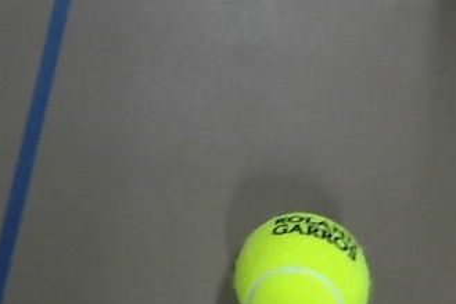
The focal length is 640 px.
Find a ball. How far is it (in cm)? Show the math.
Position in the image: (301, 265)
Edge pixels: (234, 281), (369, 281)
Apparent size = 369 - 234 = 135 px
Physical size ≈ 6.7 cm
Distance from the camera = focal length × physical size / apparent size = 640 × 6.7 / 135 = 31.8 cm
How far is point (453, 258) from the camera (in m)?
0.374
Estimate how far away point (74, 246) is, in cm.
37.0
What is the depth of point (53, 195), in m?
0.375
